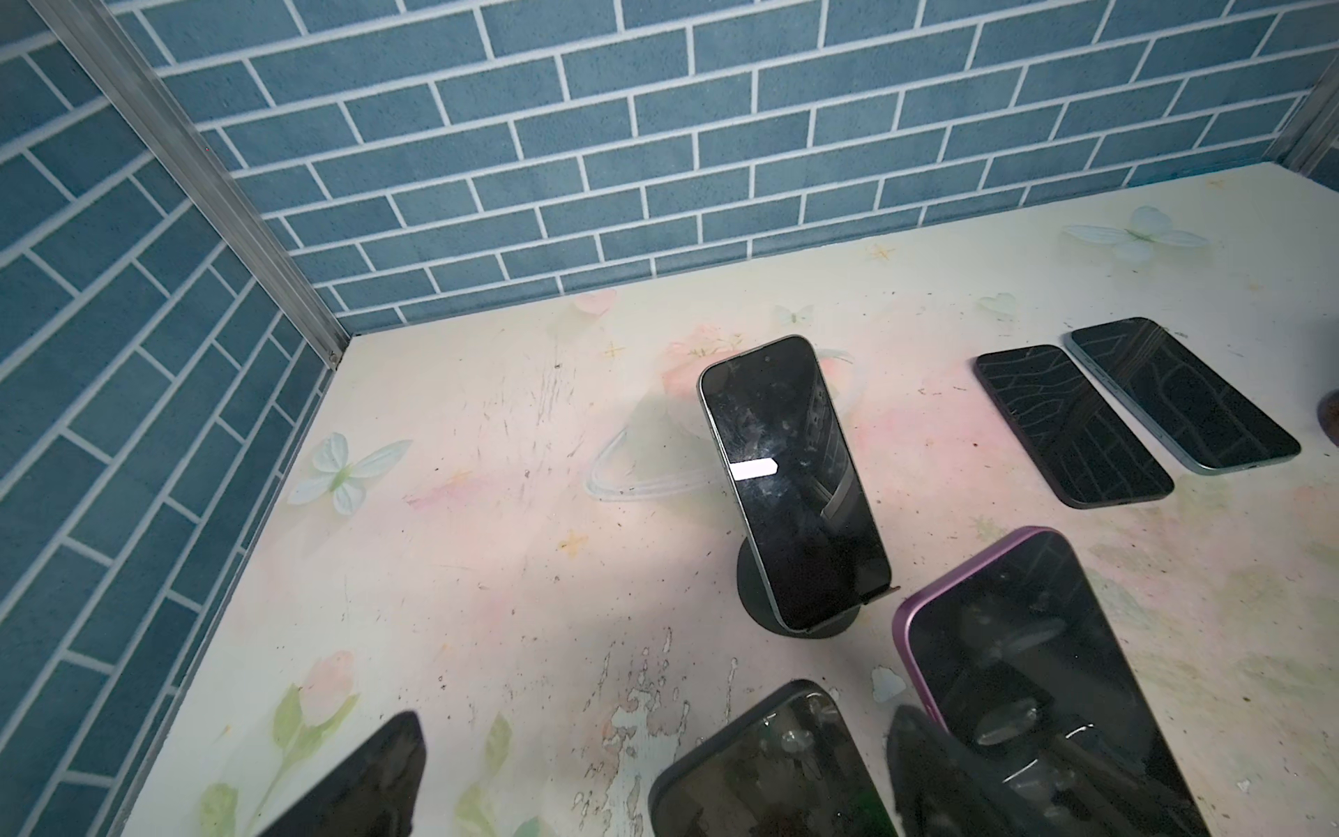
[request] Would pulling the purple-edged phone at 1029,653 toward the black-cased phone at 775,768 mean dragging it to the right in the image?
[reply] no
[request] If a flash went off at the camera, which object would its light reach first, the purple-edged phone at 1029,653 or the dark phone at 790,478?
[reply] the purple-edged phone
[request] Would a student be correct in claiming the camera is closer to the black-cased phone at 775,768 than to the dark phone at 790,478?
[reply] yes
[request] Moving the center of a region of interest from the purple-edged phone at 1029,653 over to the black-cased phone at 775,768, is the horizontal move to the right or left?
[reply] left
